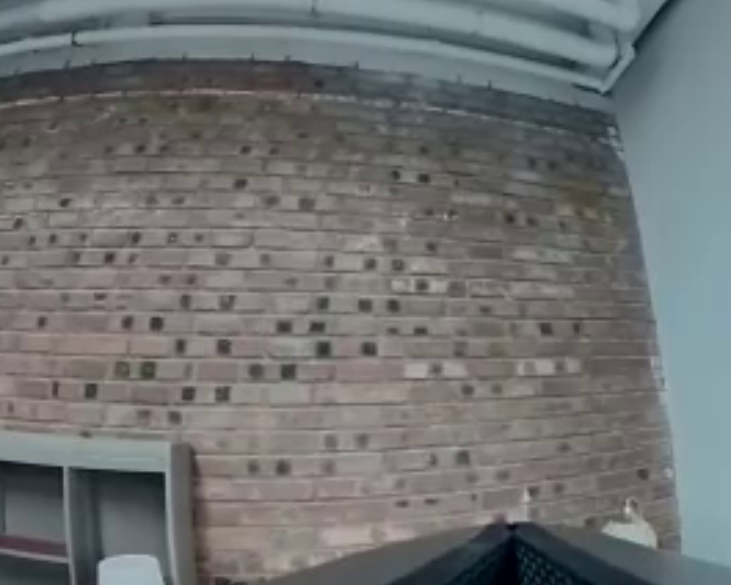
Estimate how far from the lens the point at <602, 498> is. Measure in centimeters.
96.3 centimeters.
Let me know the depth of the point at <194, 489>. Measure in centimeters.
97.9 centimeters.
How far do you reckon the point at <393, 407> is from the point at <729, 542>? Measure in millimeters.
1038 millimeters.
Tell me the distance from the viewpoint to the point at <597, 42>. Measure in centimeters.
110.7 centimeters.
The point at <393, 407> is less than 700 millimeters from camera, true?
No.
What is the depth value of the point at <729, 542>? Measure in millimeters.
733 millimeters.
